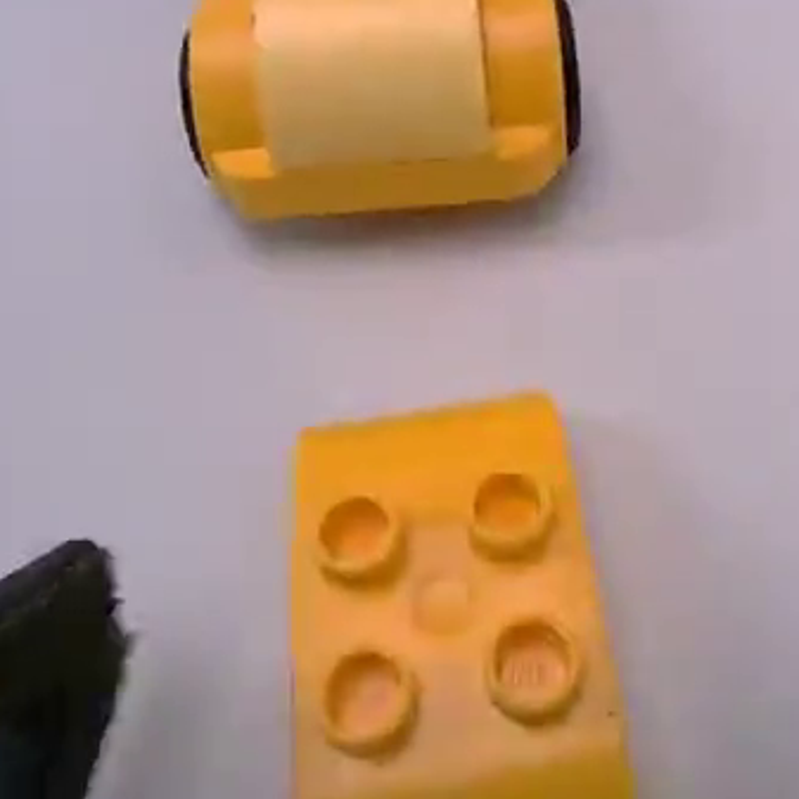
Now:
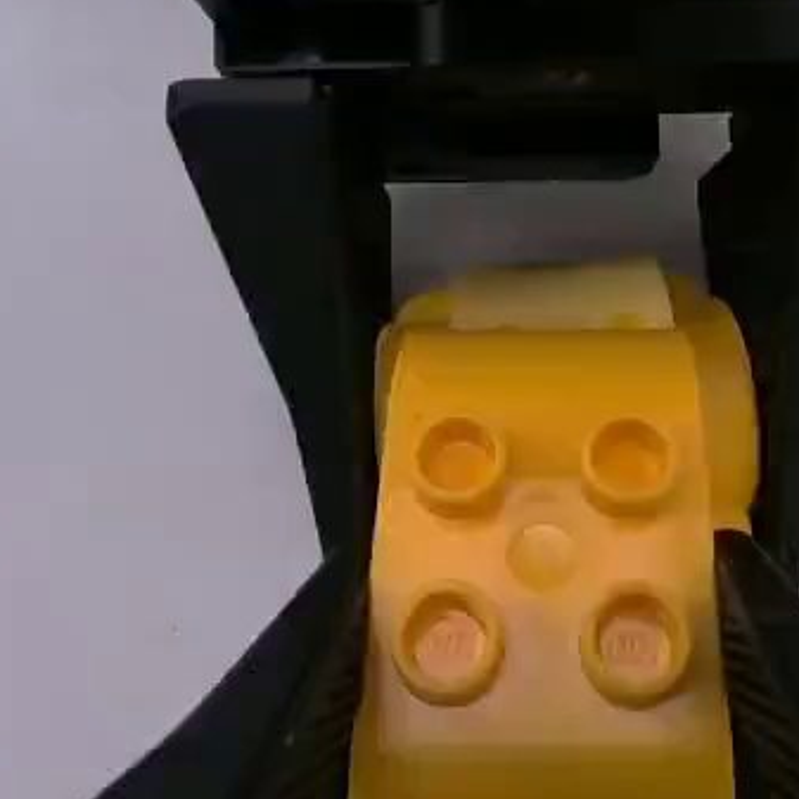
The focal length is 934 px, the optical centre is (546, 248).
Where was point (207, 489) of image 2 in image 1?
[61, 41]
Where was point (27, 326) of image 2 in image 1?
out of view
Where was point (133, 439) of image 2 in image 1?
[4, 15]
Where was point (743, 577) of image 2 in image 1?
on the gripper
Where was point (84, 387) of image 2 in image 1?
out of view
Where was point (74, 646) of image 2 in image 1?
out of view
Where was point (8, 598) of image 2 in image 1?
out of view
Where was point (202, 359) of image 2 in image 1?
out of view
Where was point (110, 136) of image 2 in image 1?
out of view
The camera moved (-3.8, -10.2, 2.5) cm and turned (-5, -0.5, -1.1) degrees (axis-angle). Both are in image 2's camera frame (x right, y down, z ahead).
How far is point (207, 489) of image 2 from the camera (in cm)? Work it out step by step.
In image 1: (61, 41)
Lens distortion: small
With the camera's turn undone = (61, 41) rotated by (5, 0.5, 1.1) degrees = (65, -55)
Disparity in y = -55 - 489 = -544 px
Pixels from centre = -55 - 248 = -303 px
Depth = (focal length * move down - pixels from centre * move ahead) / disparity = (934 * (-10.2) - (-303) * 2.5) / (-544) = (-9526.8 - (-757.5)) / (-544) = -8769.3 / (-544) = 16.1 cm
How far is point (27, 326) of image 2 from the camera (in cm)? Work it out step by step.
In image 1: out of view, so can't triangulate
Estimated depth: about 17.9 cm
